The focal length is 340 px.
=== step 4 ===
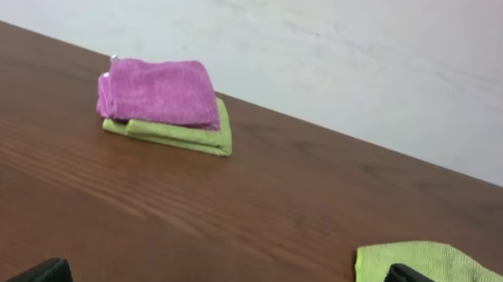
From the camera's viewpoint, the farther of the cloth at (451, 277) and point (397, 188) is point (397, 188).
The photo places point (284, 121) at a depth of 60.6 centimetres.
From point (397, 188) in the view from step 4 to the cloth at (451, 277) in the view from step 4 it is 16.8 centimetres.
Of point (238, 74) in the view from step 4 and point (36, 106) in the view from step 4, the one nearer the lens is point (36, 106) in the view from step 4.
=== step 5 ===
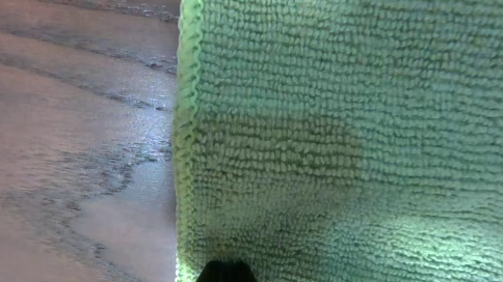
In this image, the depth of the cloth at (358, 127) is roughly 7.4 centimetres.
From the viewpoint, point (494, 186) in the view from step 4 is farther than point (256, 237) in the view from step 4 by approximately 29.4 centimetres.
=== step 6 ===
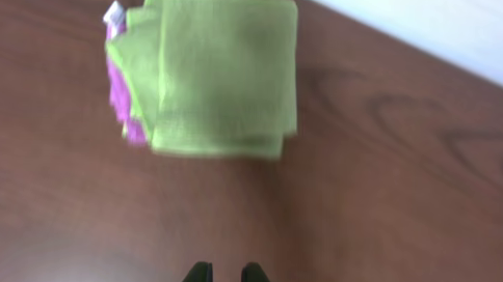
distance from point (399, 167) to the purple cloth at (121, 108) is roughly 32.7 centimetres
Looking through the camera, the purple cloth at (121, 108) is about 31.4 centimetres away.
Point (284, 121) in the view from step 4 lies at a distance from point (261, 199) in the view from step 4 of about 23.7 centimetres.
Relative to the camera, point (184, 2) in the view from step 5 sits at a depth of 6.9 centimetres.
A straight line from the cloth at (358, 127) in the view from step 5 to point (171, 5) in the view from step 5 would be 4.7 centimetres long.
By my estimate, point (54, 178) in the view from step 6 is 31.3 centimetres from the camera.
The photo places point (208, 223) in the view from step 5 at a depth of 8.3 centimetres.
